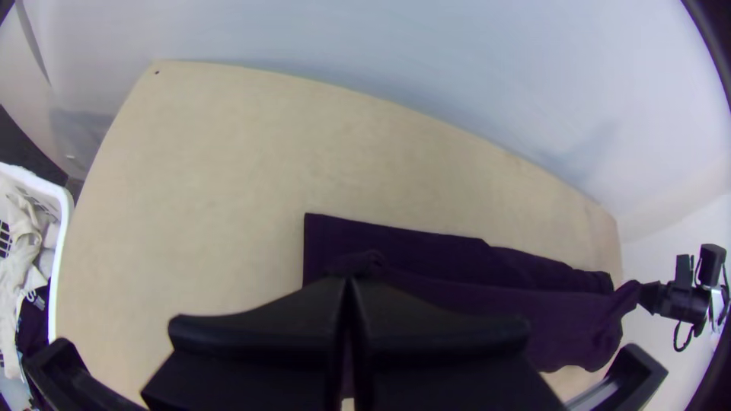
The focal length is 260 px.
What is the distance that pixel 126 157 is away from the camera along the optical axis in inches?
8.51

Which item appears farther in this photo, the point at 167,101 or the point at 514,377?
the point at 167,101

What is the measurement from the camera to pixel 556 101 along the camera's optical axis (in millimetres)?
291

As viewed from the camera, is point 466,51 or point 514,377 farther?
point 466,51

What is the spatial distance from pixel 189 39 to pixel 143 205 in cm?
22.4

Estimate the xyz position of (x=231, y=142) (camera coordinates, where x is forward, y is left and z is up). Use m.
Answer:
(0.255, 0.124, 0.073)

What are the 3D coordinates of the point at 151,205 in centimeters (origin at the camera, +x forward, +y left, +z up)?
(21.2, 19.8, 0.6)

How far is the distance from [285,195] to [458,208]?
0.678 feet

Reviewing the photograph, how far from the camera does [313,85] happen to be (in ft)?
1.012

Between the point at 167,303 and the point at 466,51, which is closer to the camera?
the point at 167,303

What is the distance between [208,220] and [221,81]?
183 mm

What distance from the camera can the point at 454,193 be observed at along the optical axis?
0.312m

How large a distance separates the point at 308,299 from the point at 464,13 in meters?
0.316

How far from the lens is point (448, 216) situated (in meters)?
0.297

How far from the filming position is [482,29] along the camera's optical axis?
224 mm

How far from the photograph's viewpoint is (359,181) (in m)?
0.280

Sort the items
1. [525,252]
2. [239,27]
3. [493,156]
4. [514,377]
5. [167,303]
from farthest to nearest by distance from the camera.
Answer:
1. [493,156]
2. [525,252]
3. [239,27]
4. [167,303]
5. [514,377]

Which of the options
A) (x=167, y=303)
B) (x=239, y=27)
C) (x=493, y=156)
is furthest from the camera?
(x=493, y=156)

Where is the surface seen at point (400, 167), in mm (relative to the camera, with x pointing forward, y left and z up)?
(301, -63, 50)

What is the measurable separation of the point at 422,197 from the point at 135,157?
0.337 metres

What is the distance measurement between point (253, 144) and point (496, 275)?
0.324 m

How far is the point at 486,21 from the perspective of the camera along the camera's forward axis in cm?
21.2

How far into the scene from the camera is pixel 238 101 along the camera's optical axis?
0.897ft
